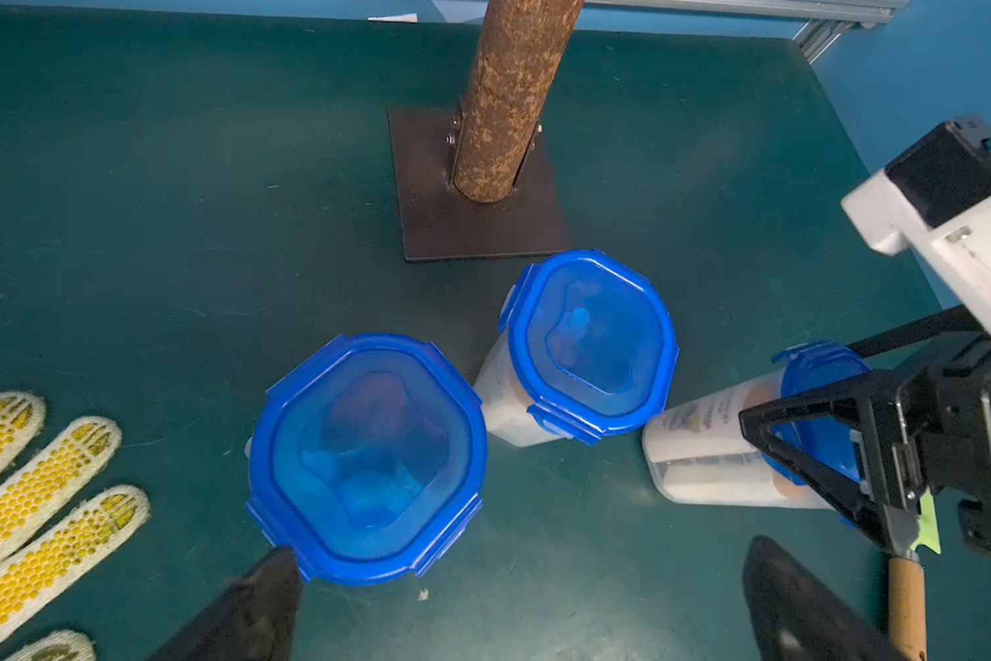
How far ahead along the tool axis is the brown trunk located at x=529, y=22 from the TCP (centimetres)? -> ~21.1 cm.
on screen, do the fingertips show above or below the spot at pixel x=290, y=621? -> Above.
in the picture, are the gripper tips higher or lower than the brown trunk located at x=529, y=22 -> Lower.
